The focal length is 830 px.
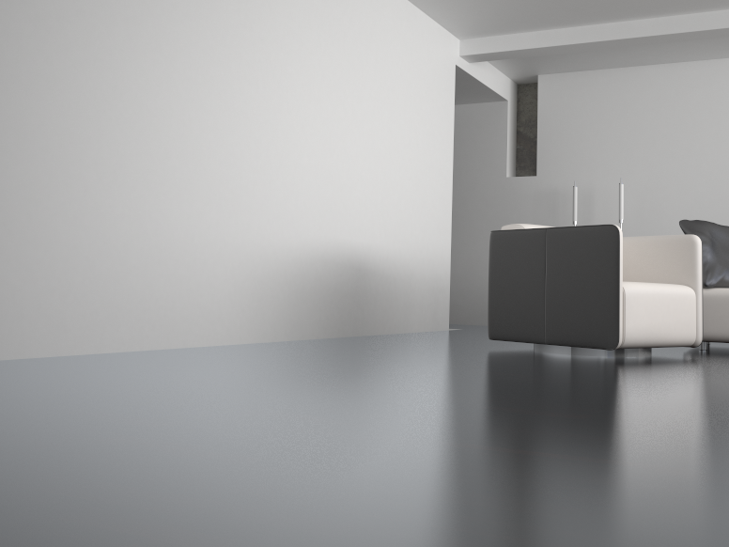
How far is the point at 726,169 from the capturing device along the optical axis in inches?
283

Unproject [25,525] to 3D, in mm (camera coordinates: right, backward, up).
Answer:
(-400, -1031, -297)

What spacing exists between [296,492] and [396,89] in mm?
5045

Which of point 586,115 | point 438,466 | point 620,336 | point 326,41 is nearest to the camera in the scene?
point 438,466

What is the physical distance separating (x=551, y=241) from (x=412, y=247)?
206 centimetres

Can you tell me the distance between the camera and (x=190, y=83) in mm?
4008

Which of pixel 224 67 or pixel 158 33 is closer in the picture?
pixel 158 33

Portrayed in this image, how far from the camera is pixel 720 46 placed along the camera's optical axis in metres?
6.87

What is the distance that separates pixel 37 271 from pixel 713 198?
19.5ft

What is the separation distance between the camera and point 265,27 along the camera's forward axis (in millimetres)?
4534

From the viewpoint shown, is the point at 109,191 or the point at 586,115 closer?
the point at 109,191

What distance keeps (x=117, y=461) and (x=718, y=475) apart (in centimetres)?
100

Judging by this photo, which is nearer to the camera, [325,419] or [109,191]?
[325,419]

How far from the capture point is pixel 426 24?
6424 mm

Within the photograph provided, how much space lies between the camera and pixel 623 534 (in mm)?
1034

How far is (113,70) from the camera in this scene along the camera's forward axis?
357 cm

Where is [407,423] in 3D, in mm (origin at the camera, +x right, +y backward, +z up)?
(97, -1876, -333)

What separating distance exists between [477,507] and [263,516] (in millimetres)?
291

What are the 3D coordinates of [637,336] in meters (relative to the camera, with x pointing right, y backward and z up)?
(1.34, -4.03, -0.31)

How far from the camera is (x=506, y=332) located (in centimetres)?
453

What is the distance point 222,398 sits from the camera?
2239mm

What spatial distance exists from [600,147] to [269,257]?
14.2 ft

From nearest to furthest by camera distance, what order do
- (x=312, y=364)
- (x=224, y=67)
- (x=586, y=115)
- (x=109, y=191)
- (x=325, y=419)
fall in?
(x=325, y=419) → (x=312, y=364) → (x=109, y=191) → (x=224, y=67) → (x=586, y=115)
